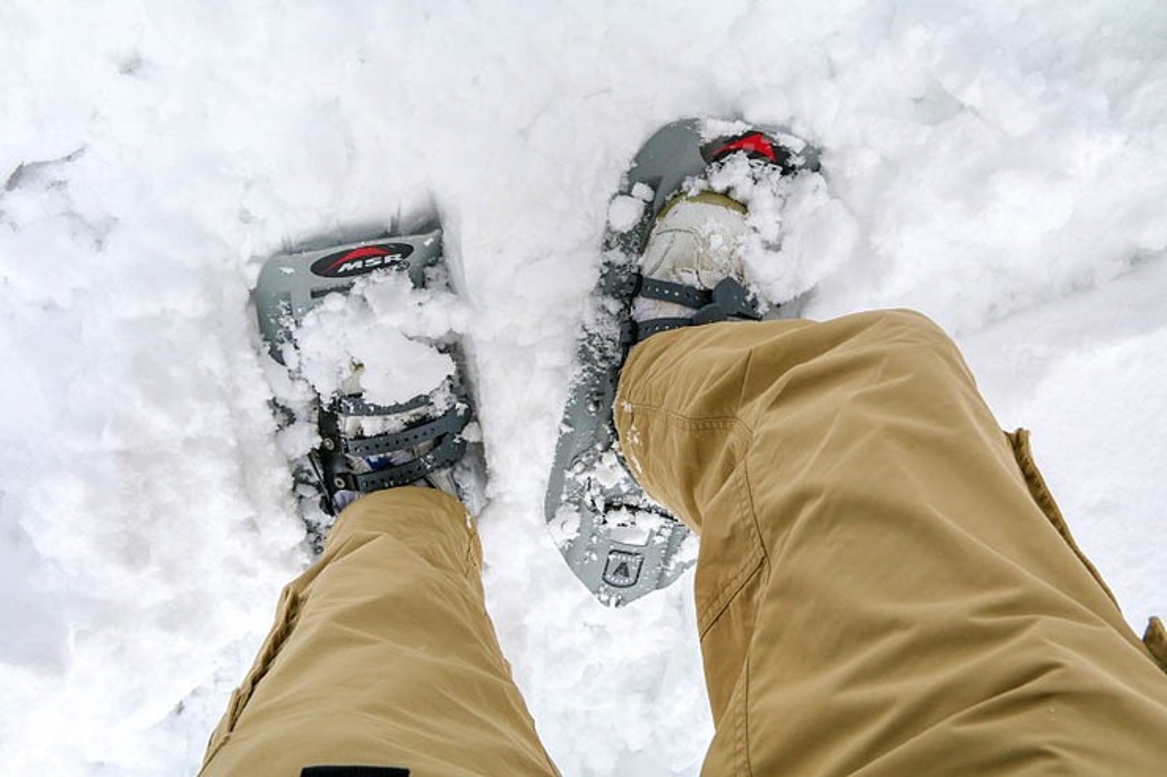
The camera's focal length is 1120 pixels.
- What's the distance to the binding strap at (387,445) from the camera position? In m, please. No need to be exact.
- 1.16 m
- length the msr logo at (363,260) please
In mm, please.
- 102 mm
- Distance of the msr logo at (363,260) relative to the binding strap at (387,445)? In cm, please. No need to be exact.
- 19 cm
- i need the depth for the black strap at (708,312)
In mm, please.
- 1111 mm
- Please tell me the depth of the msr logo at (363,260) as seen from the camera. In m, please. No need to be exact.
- 1.13 m
